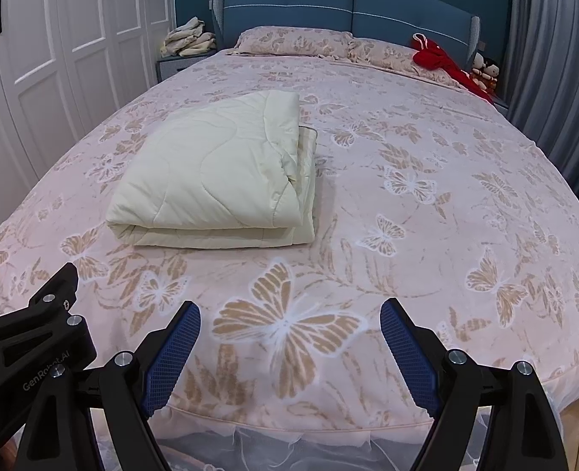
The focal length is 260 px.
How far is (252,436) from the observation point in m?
0.20

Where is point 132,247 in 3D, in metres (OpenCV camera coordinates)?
(-0.220, 0.017, 0.323)

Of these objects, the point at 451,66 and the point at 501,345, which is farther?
the point at 451,66

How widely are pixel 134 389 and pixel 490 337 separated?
36.3 cm

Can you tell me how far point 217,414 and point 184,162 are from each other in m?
0.27

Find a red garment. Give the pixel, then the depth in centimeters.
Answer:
(437, 60), 114.0 centimeters

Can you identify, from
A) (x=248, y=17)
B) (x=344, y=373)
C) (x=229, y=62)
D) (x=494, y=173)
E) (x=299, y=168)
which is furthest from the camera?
(x=248, y=17)

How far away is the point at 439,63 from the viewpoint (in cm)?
114.8

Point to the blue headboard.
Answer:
(344, 5)

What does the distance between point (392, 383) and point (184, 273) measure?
10.56 inches

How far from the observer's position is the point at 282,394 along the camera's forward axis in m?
0.22

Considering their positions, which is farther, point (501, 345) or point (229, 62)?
point (229, 62)

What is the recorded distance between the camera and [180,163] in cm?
28.0

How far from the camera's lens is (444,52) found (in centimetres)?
120.1

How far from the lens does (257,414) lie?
20.9cm

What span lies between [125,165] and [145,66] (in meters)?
1.61

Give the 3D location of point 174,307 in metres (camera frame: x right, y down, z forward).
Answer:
(-0.130, 0.081, 0.270)

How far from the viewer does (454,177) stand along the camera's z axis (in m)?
0.48

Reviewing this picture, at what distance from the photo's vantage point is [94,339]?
0.754ft
